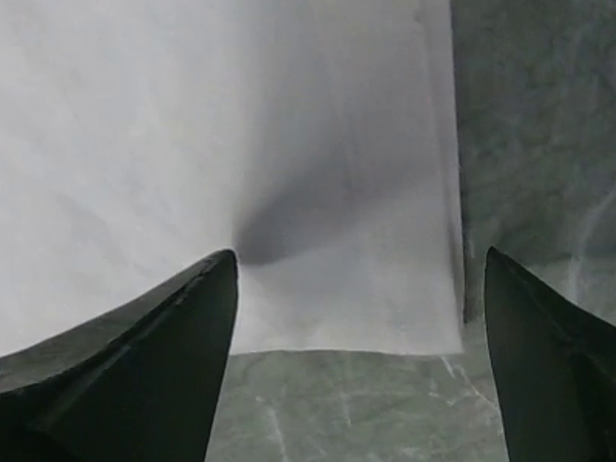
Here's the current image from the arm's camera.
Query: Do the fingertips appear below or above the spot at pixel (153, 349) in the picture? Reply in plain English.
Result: The fingertips appear above the spot at pixel (153, 349) in the picture.
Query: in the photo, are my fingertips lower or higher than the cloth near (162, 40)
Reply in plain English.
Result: The fingertips are lower in the photo.
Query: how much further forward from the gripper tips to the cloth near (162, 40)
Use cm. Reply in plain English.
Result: Along the gripper's pointing direction, the cloth lies ahead of the fingertips by 2.3 cm.
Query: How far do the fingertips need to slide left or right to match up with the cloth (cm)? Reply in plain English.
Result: The sideways correction needed to align the end effector with the cloth is 4.0 cm left.
